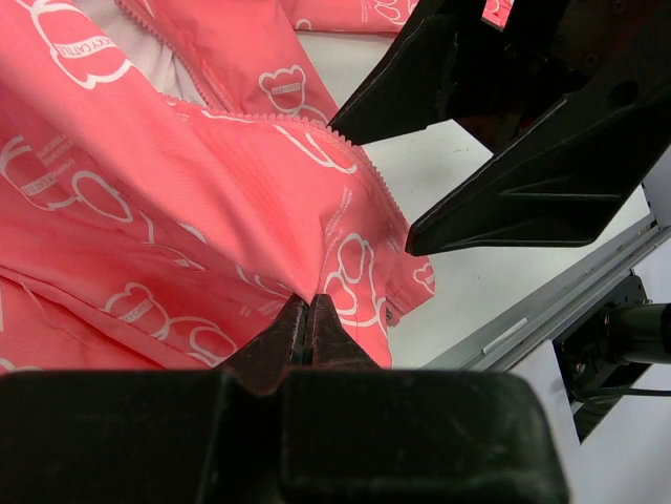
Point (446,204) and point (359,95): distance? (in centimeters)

approx 7.1 centimeters

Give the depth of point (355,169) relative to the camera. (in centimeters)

16.4 centimeters from the camera.

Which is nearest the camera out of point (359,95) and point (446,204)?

Point (446,204), it seems.

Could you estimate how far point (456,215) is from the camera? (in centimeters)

Around 14.1 centimeters.

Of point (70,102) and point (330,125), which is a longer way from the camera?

Point (330,125) lies farther out.

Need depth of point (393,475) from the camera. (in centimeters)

Point (393,475) sits about 3.0 centimeters away.

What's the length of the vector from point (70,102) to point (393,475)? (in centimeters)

I get 12.4 centimeters.

